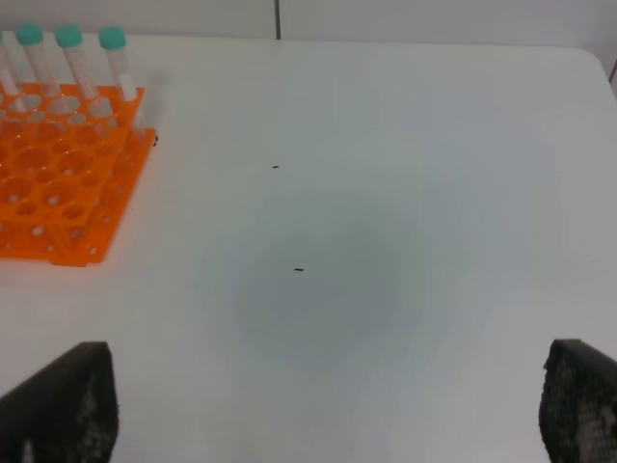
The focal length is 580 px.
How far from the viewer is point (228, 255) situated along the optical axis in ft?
1.554

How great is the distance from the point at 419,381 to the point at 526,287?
11.7 cm

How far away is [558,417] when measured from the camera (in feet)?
0.375

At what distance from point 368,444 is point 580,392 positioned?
28.4cm

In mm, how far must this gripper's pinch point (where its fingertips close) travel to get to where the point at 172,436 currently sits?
291

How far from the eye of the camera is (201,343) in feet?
1.383

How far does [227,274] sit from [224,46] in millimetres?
327

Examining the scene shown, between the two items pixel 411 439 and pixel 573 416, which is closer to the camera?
pixel 573 416

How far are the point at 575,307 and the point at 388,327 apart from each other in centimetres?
13.8

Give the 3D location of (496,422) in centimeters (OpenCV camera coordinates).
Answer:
(12.2, 12.0, 37.6)

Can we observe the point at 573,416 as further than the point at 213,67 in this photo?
No

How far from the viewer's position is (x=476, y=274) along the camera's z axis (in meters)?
0.452

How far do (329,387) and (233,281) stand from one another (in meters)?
0.116

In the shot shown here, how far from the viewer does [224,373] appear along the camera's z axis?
0.405 m

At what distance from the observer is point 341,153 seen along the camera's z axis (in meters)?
0.548

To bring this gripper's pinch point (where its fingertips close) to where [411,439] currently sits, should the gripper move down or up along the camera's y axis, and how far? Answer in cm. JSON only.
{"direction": "down", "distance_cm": 9.9}

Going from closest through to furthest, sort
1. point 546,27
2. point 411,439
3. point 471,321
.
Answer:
1. point 411,439
2. point 471,321
3. point 546,27

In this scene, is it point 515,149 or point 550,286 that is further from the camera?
point 515,149

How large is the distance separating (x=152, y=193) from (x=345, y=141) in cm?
18.7

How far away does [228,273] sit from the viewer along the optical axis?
0.462 m

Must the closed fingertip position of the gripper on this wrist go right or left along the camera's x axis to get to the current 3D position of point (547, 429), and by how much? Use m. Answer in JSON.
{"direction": "right", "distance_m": 0.044}

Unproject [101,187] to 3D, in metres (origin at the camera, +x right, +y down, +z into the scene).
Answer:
(-0.160, -0.037, 0.457)

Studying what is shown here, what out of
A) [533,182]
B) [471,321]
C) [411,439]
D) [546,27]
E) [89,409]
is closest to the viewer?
[89,409]

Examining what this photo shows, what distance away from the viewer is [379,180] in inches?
20.58

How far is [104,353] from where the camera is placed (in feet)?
0.372

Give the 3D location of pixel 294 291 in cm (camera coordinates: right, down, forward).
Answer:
(-0.9, 4.4, 44.8)

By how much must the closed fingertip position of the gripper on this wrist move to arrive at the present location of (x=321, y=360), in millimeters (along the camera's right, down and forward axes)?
(6, 57, 290)
